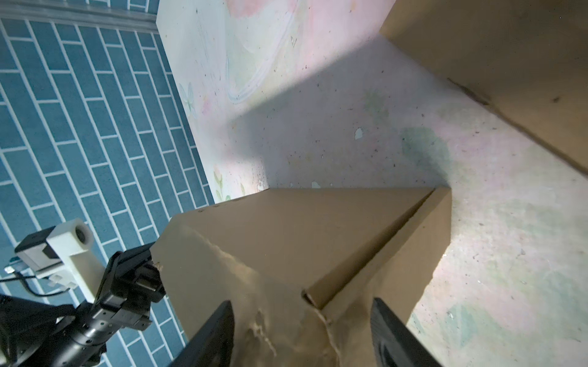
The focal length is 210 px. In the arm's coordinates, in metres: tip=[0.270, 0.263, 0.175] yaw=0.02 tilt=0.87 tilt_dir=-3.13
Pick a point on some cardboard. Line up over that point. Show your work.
Cardboard: pixel (509, 49)
Where the gripper would land: (296, 310)
Error right in the image ≈ 0.018 m
Error up in the image ≈ 0.105 m
Image right, in the arm's axes = (cos(yaw), sin(yaw)) = (cos(0.02), sin(0.02)) = (1.000, 0.020)
Image up, in the arm's axes = (-sin(yaw), cos(yaw)) = (-0.020, 1.000)
Move = error right × image right + error up × image up = 0.018 × (1.000, 0.020) + 0.105 × (-0.020, 1.000) = (0.016, 0.105) m
Target = tip + move = (0.270, 0.263) + (0.016, 0.105) = (0.286, 0.368) m
Distance to move = √(0.016² + 0.105²) = 0.106 m
Already lined up (within 0.02 m)? 0.106 ≥ 0.02, so no
